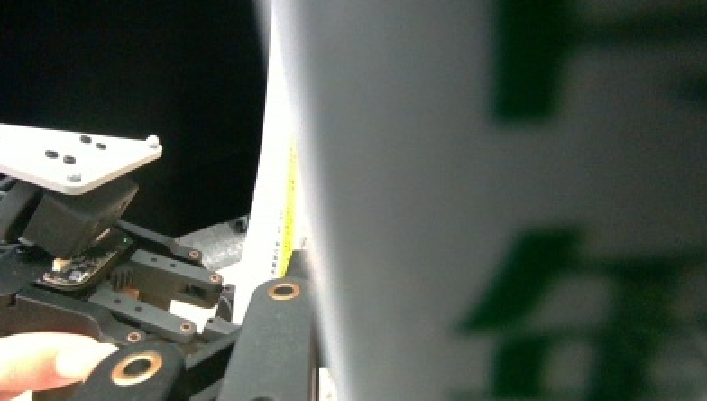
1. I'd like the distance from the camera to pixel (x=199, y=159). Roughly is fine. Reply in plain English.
127 centimeters from the camera.
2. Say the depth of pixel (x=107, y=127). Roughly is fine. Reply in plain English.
It's about 108 centimeters away.
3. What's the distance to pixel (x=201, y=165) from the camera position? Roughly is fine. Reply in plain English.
Approximately 128 centimeters.
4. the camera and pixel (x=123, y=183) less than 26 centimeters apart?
Yep.
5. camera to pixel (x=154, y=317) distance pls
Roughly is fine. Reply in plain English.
The camera is 18 centimeters from pixel (x=154, y=317).
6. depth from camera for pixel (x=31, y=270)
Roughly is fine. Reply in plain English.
Maybe 17 centimeters.
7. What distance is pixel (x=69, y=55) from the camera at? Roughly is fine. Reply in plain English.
Looks like 96 centimeters.
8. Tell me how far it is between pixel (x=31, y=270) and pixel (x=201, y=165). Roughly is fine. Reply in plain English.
Around 117 centimeters, point to point.
